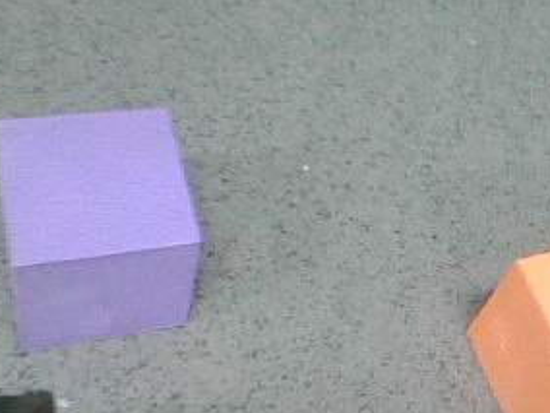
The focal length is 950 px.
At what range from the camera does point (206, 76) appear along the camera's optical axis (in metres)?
0.454

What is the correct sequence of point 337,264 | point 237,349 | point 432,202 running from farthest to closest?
point 432,202 > point 337,264 > point 237,349

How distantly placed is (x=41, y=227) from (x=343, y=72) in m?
0.199

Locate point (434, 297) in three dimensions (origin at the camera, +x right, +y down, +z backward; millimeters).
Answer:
(68, 39, -401)

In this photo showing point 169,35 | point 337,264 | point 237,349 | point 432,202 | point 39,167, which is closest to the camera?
point 39,167

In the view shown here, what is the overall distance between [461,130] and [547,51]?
0.086 metres

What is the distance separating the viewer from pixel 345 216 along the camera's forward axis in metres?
0.419

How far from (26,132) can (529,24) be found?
0.966 ft

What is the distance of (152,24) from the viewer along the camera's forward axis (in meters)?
0.468

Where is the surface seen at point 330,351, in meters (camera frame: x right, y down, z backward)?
(0.022, 0.058, -0.378)

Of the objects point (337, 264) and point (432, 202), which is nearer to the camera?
point (337, 264)

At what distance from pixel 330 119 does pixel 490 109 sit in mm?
86

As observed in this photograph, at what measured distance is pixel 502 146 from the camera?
18.10 inches

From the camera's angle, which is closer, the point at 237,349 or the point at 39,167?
the point at 39,167

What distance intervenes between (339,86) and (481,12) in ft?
0.349

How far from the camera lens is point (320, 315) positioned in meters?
0.387

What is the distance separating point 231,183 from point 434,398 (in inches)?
5.06

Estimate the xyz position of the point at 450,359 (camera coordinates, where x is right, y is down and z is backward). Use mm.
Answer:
(72, 63, -385)

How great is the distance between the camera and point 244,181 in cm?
42.2

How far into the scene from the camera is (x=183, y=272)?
13.44 inches

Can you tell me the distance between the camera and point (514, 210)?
0.437 metres

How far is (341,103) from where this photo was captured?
45.8 cm
